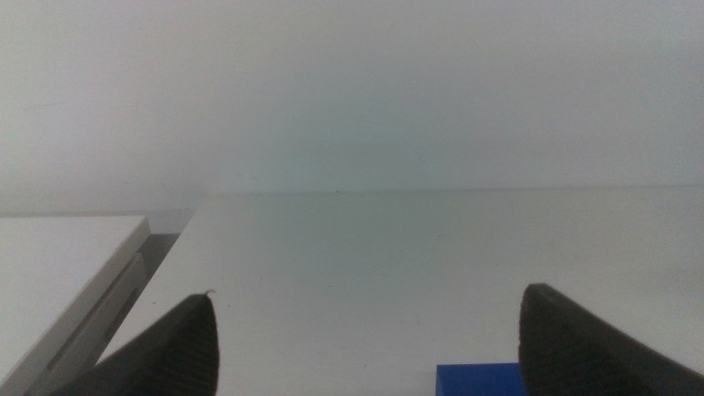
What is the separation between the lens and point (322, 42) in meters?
0.572

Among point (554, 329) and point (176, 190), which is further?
point (176, 190)

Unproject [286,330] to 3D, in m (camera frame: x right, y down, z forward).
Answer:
(-0.054, 0.110, 0.416)

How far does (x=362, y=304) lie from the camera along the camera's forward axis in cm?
44.4

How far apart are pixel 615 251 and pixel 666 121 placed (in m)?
0.210

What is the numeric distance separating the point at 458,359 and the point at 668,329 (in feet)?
0.571

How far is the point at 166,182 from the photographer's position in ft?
2.137

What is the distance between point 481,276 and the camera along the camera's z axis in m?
0.475

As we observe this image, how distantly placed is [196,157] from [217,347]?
54.9cm

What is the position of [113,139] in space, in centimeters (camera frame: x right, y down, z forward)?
(-29.7, -7.4, 62.6)

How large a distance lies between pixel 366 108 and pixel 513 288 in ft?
0.900

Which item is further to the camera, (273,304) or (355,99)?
(355,99)

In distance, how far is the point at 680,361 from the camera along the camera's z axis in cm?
36.7

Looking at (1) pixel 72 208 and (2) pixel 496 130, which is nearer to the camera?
(2) pixel 496 130

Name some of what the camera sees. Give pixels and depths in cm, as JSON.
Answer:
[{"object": "blue cube", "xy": [477, 378], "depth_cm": 30.0}]

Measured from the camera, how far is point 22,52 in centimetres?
58.0

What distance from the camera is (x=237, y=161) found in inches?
25.08

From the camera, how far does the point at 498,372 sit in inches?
11.89
